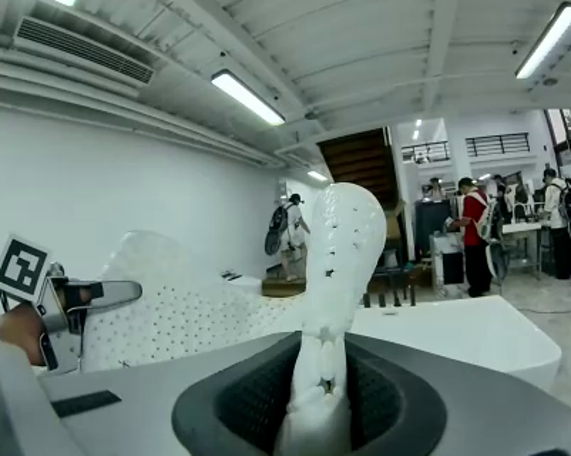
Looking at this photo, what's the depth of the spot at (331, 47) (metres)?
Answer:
Depth: 1.691 metres.
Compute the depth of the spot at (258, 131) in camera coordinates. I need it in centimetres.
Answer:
348.5 centimetres, roughly.
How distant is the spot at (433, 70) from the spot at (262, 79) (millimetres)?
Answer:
My estimate is 1920 millimetres.
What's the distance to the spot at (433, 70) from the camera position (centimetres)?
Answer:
Roughly 170.7 centimetres from the viewpoint.
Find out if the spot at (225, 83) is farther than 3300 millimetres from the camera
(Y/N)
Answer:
N
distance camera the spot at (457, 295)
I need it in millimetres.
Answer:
2093 millimetres.
